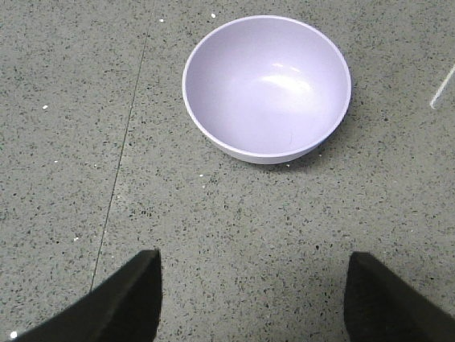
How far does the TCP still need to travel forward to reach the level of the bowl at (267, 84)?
approx. 269 mm
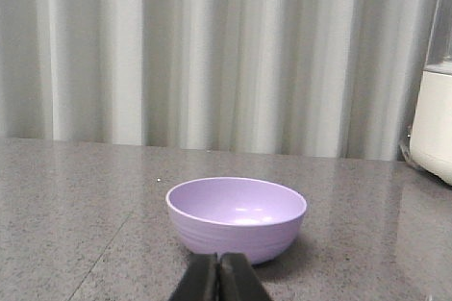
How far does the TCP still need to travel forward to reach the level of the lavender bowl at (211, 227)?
approx. 245 mm
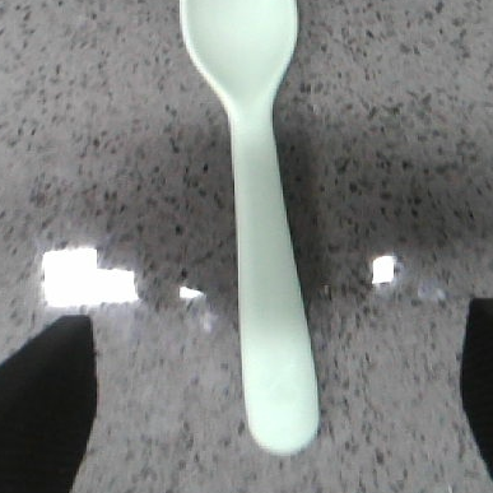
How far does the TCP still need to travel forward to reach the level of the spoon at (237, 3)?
approx. 79 mm
